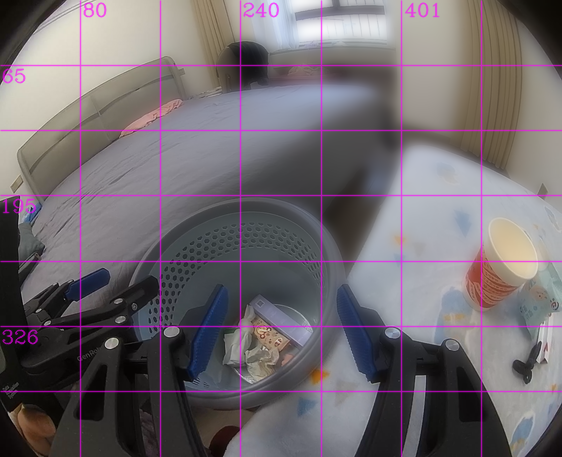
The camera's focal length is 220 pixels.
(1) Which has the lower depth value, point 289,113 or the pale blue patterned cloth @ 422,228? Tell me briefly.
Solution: The pale blue patterned cloth @ 422,228, I think.
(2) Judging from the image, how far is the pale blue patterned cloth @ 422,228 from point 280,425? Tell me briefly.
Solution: Somewhere around 26.7 cm.
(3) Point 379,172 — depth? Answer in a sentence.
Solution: The camera is 117.1 cm from point 379,172.
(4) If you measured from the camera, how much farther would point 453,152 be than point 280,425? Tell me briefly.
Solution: About 104.7 cm further away.
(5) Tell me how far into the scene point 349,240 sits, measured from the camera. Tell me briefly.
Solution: Looks like 87.6 cm.
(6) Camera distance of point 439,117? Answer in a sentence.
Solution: The camera is 118.6 cm from point 439,117.
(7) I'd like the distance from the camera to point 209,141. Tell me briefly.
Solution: Roughly 48.9 cm.
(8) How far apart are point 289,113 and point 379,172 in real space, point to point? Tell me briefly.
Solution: Somewhere around 83.8 cm.
